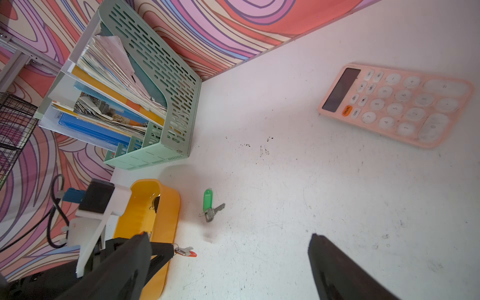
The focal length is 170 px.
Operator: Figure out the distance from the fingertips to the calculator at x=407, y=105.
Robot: roughly 27.3 centimetres
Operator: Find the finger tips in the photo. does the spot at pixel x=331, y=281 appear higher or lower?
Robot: lower
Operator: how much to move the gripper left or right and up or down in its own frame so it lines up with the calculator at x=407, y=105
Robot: right by 22.2 centimetres, then up by 3.9 centimetres
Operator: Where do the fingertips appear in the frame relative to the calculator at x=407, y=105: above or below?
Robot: below
